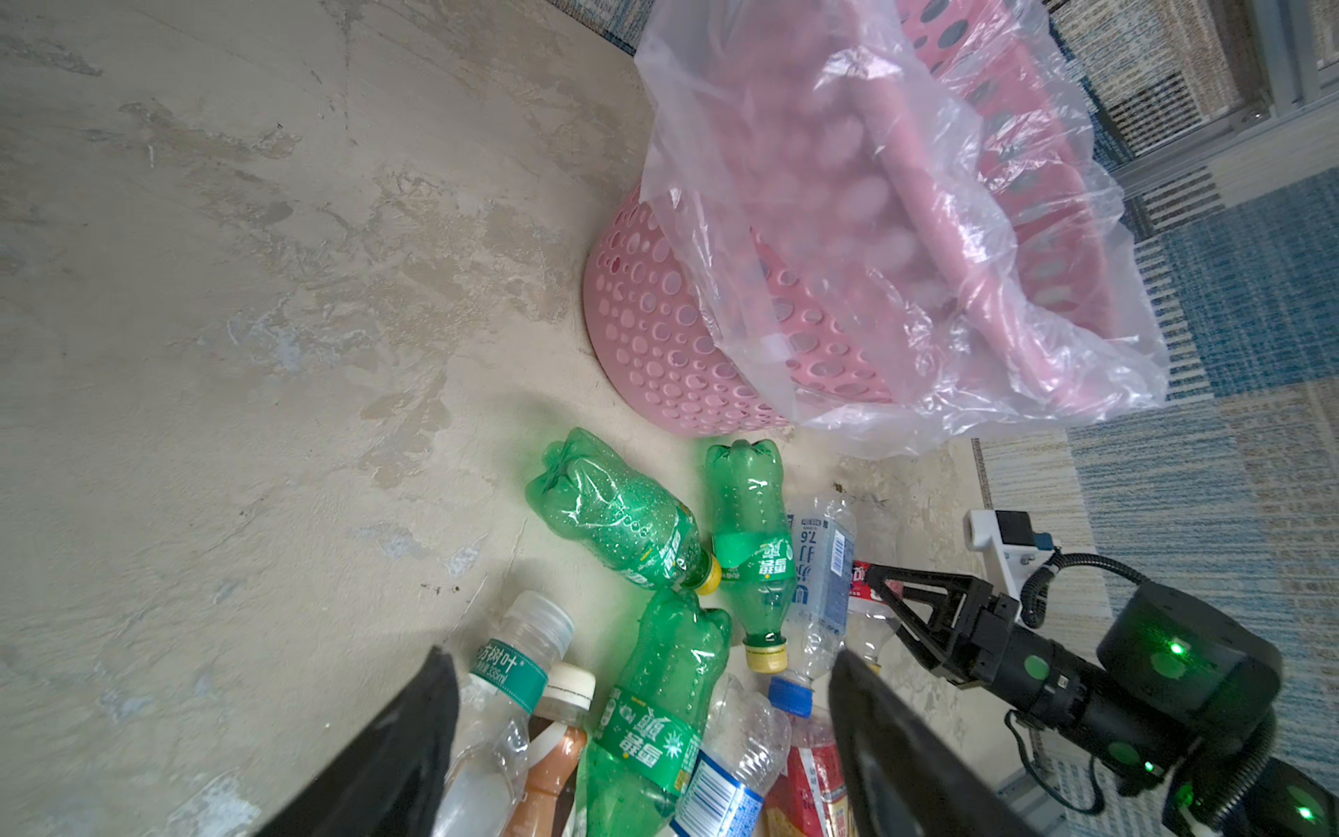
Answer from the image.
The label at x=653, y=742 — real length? 0.058 metres
